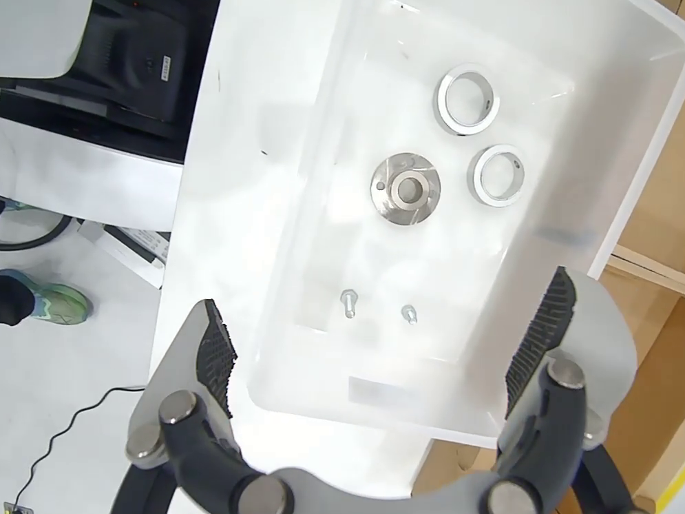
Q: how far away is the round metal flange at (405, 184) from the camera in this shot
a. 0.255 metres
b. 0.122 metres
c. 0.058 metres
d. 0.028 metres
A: a.
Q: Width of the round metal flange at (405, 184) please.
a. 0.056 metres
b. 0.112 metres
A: a.
